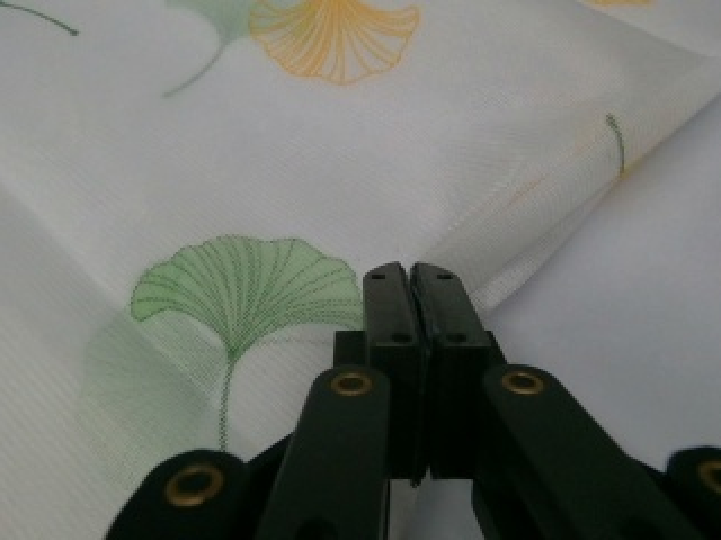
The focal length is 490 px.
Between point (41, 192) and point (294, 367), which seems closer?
point (294, 367)

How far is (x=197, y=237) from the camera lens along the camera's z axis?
133mm

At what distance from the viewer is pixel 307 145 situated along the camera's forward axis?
0.486ft

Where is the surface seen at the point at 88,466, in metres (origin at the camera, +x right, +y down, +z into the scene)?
(-0.060, 0.044, 0.108)

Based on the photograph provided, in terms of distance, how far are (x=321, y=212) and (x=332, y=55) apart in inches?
2.40

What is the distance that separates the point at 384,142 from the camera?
149 millimetres

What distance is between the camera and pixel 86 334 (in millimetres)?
123

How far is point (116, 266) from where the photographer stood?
0.427 feet

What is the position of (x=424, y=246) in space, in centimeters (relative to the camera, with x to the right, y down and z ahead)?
(1.5, -0.6, 11.6)

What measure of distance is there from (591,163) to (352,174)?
0.067 m

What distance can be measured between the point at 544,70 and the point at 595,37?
0.026m

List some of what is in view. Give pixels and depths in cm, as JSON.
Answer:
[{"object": "green ginkgo leaf", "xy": [244, 289], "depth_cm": 12.6}]

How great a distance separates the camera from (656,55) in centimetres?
16.5

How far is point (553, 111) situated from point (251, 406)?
12.6cm

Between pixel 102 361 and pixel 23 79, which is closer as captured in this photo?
pixel 102 361

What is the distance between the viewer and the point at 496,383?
68 millimetres

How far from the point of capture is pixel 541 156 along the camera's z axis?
5.20 inches
